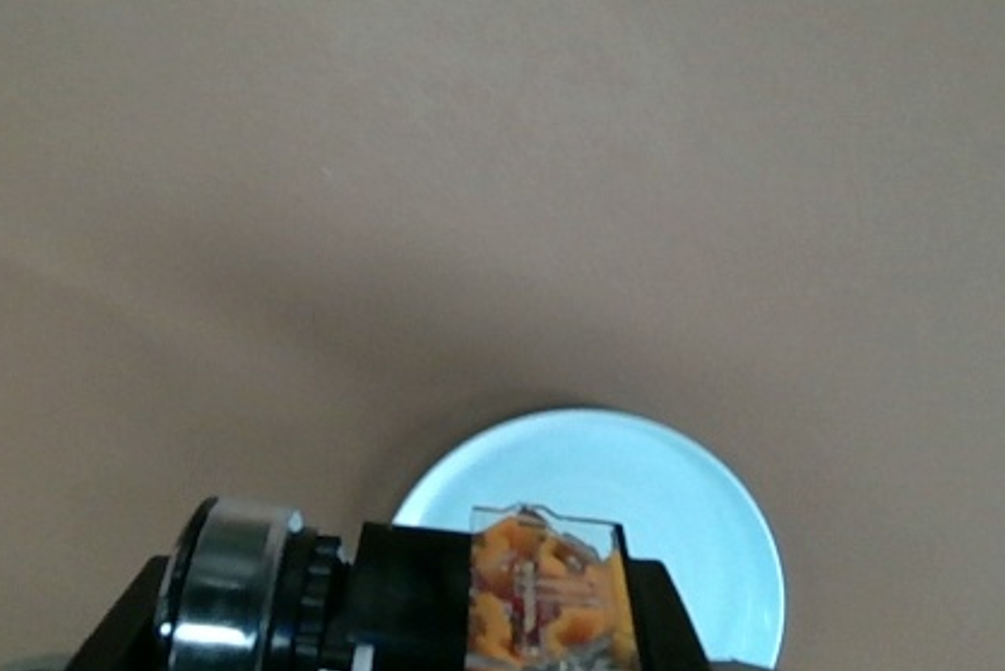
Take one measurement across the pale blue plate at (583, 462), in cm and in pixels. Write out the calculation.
Actual size: about 15.7 cm
Opposite edges: (462, 445), (782, 582)
Apparent size = sqrt((782 - 462)^2 + (582 - 445)^2) = 348 px
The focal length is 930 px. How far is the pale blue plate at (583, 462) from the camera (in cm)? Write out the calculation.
Depth = focal length * actual size / apparent size = 930 * 15.7 / 348 = 42.0 cm
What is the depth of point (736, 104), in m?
0.42
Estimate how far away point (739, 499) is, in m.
0.42
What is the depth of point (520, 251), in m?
0.42
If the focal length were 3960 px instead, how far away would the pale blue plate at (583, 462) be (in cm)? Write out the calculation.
Depth = focal length * actual size / apparent size = 3960 * 15.7 / 348 = 178.7 cm
